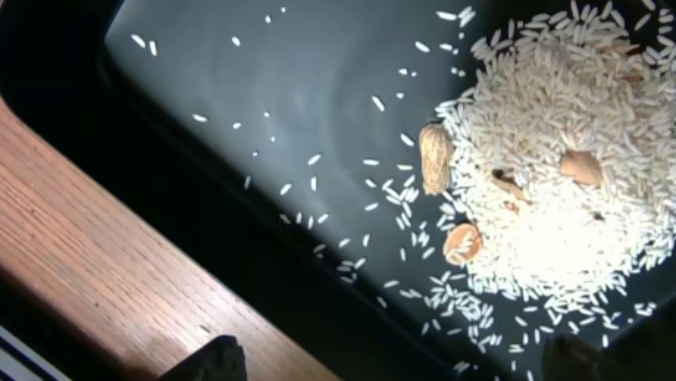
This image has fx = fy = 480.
[request] Quick one: depth of point (58, 314)?
[reply] Roughly 27.0 cm from the viewpoint.
[request] Estimate the camera's range to point (409, 219).
[reply] The camera is 20.0 cm from point (409, 219).
[request] Depth estimate for point (171, 40), please.
[reply] 19.9 cm or so.
[request] the depth at point (356, 221)?
[reply] The camera is 20.6 cm from point (356, 221).
[request] What depth would a depth sensor at the camera report for point (59, 240)?
[reply] About 25.1 cm from the camera.
